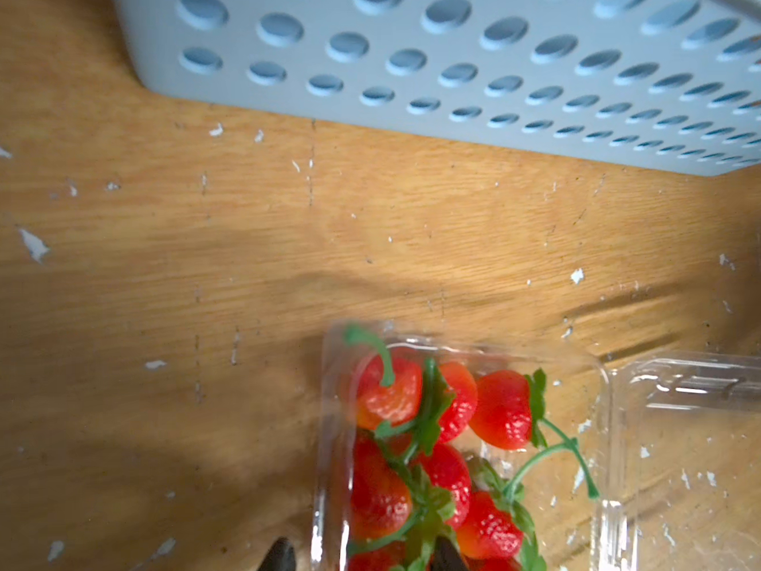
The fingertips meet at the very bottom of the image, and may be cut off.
[INFO] fingertips to the red strawberry seen at (457, 415): 2 inches.
